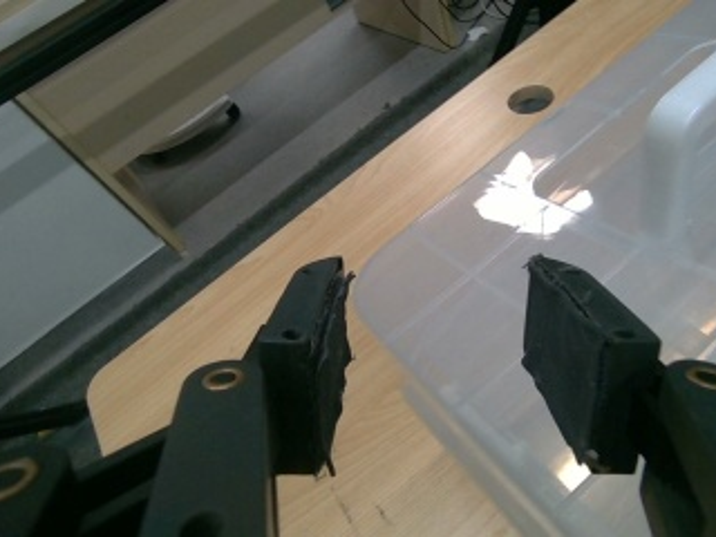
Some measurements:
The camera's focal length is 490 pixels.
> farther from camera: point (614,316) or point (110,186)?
point (110,186)
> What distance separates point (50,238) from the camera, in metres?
about 1.30 m
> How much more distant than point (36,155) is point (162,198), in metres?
about 0.59 m
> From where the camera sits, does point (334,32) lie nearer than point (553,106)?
no
